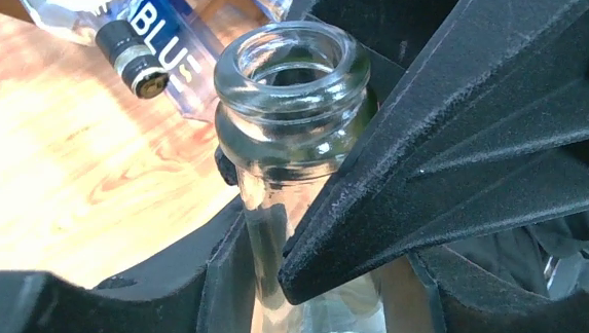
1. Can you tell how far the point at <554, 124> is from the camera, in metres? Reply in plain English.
Seen from the camera, the point at <554, 124> lies at a depth of 0.082 metres.
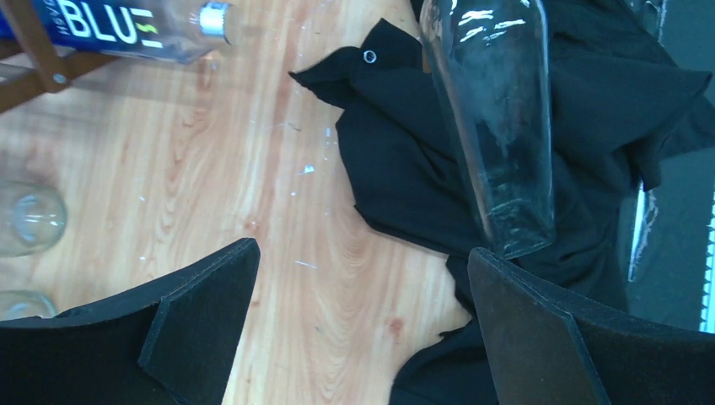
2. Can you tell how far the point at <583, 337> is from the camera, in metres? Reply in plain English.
Seen from the camera, the point at <583, 337> lies at a depth of 0.071 metres.
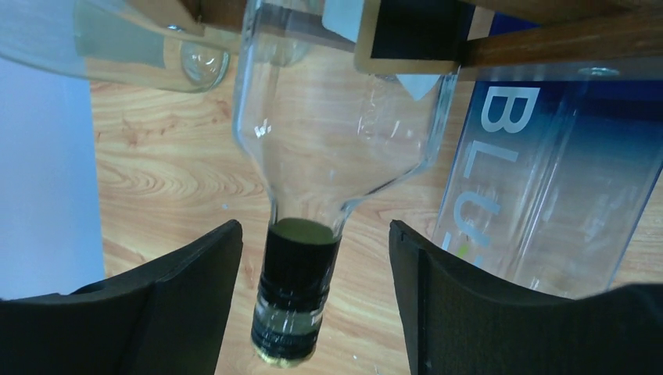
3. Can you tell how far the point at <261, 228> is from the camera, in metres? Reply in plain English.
Seen from the camera, the point at <261, 228> lies at a depth of 0.350 metres.
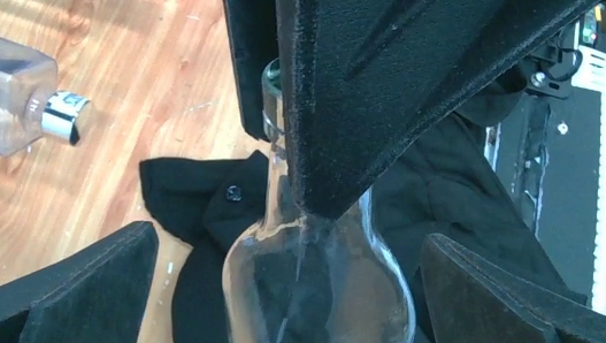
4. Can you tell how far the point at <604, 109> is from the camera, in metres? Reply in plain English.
Seen from the camera, the point at <604, 109> lies at a depth of 0.480 metres.
